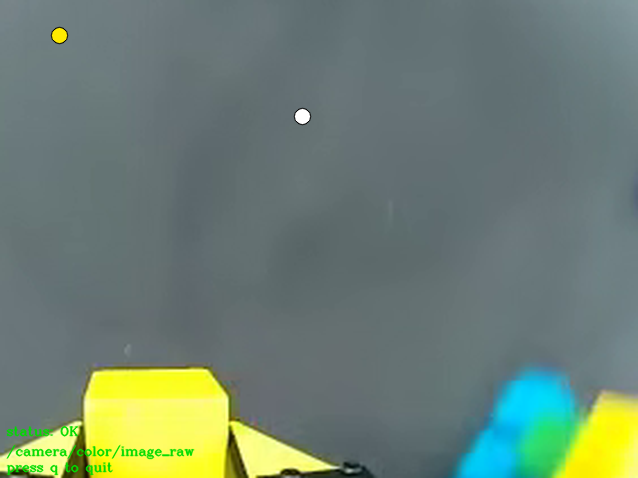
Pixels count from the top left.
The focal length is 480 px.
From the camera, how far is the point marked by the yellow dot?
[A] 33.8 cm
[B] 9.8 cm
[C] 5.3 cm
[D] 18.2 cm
[D]
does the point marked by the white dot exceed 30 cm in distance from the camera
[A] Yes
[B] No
[B]
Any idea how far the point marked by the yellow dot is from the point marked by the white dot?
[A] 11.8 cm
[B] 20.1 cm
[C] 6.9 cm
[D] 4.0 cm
[A]
